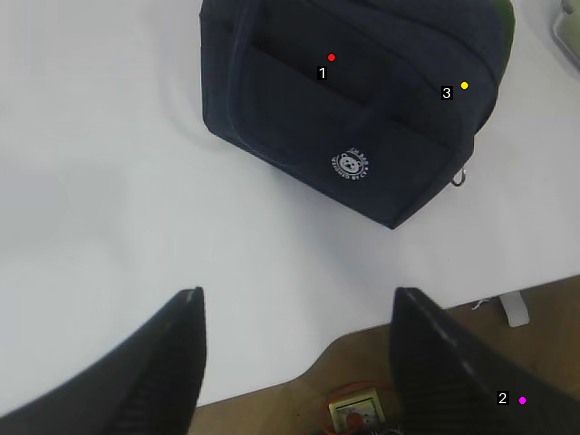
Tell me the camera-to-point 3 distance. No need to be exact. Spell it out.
twelve inches
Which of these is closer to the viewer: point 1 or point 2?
point 2
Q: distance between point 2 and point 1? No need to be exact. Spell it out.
eleven inches
